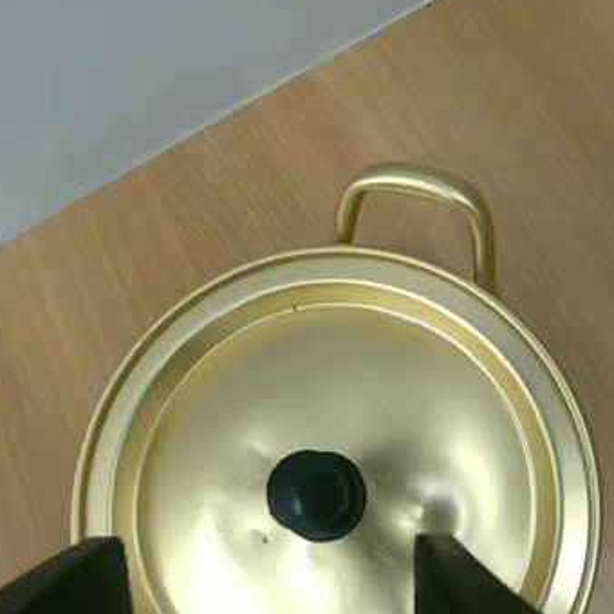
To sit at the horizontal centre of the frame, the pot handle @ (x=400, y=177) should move left.
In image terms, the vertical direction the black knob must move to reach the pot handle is up.
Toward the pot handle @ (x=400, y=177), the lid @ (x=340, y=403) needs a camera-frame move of 1.8 centimeters right, 6.9 centimeters up and 1.6 centimeters back.
